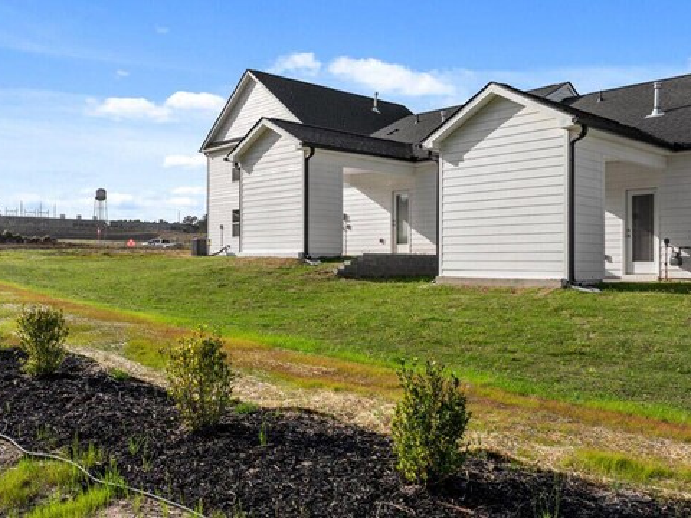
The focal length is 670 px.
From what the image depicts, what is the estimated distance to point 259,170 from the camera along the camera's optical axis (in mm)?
20089

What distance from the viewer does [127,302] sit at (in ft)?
49.7

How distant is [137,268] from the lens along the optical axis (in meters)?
20.9

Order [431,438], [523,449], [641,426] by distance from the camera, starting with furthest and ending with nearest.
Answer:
[641,426] → [523,449] → [431,438]

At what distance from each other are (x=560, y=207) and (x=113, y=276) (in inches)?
497

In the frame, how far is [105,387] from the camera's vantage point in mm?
6386

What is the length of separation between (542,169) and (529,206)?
2.65 ft

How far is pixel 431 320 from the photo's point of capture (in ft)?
37.1

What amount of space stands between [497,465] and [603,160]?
444 inches

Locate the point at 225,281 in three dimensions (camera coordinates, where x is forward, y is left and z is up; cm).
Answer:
(1646, 291, -54)

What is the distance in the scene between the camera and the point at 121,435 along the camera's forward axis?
4.95 metres

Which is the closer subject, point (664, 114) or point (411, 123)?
point (664, 114)

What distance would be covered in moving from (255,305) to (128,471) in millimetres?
9542

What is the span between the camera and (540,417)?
18.5 feet

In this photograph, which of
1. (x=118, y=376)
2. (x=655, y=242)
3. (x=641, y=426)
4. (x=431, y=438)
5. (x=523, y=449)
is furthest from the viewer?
(x=655, y=242)

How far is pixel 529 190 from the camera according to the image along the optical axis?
13.9 m

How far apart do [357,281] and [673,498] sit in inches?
491

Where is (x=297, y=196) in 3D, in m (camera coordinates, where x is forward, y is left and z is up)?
(18.80, 1.33, 1.74)

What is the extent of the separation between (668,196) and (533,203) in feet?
13.8

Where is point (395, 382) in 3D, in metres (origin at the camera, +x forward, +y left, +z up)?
(7.00, -0.52, -1.28)

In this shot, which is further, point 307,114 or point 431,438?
point 307,114

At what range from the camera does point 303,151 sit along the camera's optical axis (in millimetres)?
18531

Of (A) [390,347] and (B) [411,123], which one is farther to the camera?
(B) [411,123]
